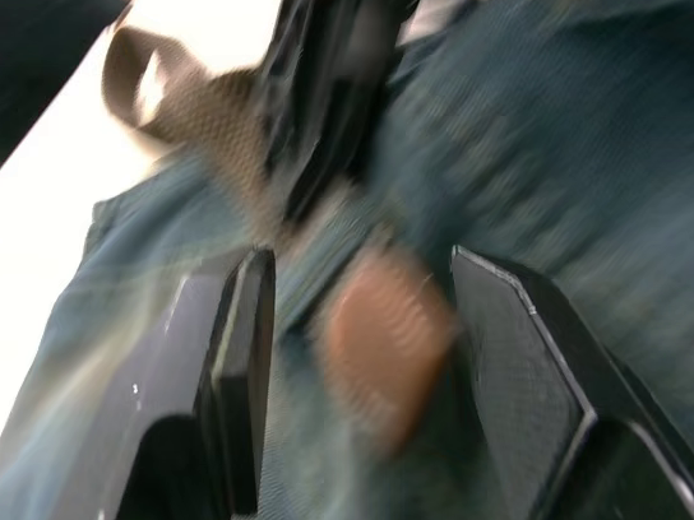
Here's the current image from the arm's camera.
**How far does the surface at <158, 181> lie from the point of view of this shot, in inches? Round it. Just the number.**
11

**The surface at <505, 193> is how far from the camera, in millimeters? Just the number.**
112

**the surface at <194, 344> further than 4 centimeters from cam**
yes

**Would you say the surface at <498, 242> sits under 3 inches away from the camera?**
no

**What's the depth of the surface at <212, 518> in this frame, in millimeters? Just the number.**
65

